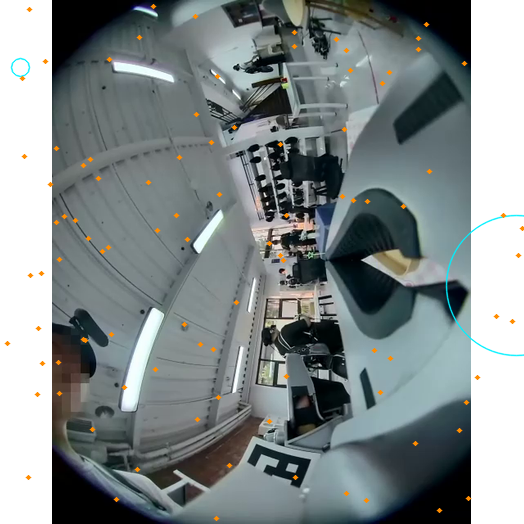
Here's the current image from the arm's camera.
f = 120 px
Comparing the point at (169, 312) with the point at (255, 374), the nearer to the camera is the point at (169, 312).
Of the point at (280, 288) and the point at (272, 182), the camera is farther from the point at (280, 288).
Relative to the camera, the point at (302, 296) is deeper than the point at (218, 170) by 2.35 m.
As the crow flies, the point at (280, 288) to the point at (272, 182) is 4.26 m.
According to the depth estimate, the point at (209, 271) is 2.67 m from the camera.
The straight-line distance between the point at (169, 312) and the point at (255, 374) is 4.41 m.
